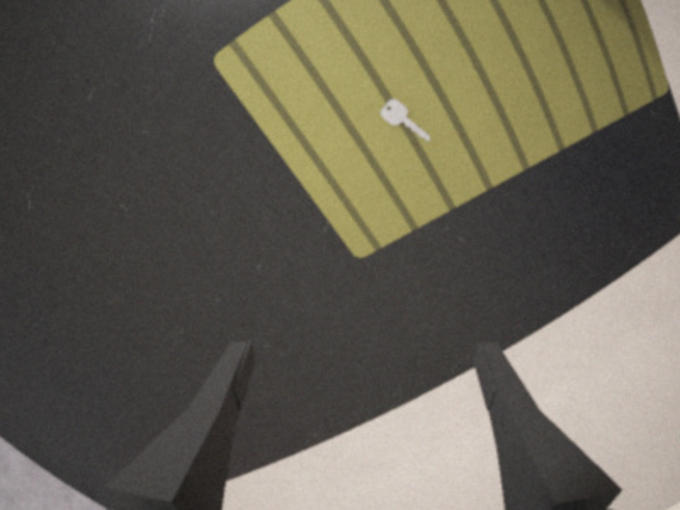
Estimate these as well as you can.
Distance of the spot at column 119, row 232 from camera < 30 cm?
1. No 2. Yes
1
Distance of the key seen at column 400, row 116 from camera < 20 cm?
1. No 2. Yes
1
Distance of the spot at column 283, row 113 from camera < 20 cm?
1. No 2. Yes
1
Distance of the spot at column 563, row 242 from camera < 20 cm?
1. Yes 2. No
2
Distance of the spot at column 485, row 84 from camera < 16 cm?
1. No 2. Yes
1
